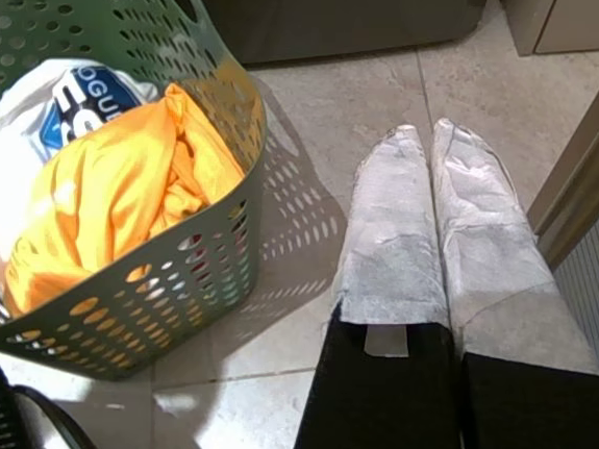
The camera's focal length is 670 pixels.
- point 53,129 range from camera (centimetres): 69.4
- point 79,117 distance from viewpoint (centimetres): 66.4
- lens-to-point 73,260 distance (centimetres): 62.9
- depth of point 38,16 (centimetres): 70.0
- point 283,349 camera distance (centimetres): 71.4
